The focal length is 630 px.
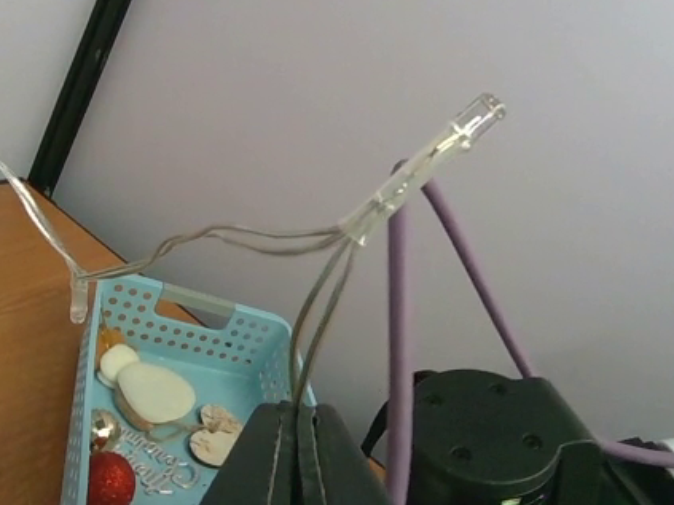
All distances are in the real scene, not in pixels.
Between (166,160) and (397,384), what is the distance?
677 millimetres

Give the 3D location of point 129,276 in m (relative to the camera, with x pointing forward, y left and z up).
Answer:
(0.601, 0.204, -0.023)

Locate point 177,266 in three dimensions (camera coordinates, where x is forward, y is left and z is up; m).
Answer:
(0.830, 0.216, -0.019)

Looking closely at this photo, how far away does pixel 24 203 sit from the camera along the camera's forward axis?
2.402ft

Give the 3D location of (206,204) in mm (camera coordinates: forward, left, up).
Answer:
(795, 170, 62)

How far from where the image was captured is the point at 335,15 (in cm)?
68.8

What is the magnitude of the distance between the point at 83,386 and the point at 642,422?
546 mm

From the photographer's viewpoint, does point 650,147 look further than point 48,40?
No

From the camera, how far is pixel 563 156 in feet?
2.094

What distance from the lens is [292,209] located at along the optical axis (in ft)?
2.477

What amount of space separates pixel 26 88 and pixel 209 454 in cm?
51.0

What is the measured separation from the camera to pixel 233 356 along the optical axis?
2.219 ft

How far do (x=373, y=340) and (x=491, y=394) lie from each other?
1.651ft

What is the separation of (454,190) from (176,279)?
0.391 m

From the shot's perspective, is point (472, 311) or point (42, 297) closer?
point (42, 297)

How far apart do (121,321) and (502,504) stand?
482 millimetres

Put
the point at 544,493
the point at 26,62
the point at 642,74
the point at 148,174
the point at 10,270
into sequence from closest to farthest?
1. the point at 544,493
2. the point at 642,74
3. the point at 10,270
4. the point at 26,62
5. the point at 148,174

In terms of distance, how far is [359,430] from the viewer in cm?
78.0

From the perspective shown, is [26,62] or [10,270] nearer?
[10,270]

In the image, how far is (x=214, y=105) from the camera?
763mm

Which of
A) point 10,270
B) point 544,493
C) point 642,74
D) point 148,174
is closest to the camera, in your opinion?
point 544,493

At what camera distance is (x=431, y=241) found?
2.319 ft

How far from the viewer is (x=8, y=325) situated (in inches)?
22.77
